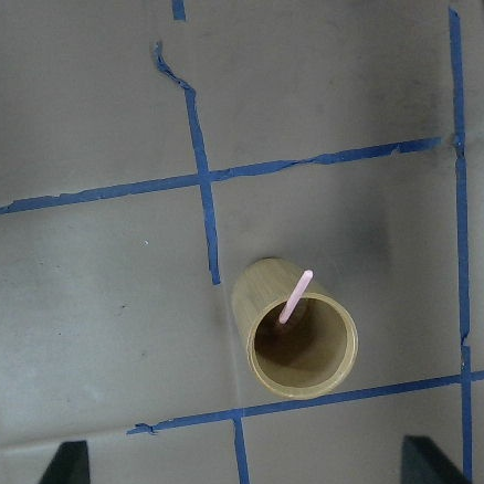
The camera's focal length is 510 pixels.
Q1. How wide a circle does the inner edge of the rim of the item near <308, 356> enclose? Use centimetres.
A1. 7 centimeters

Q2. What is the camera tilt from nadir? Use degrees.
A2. 12°

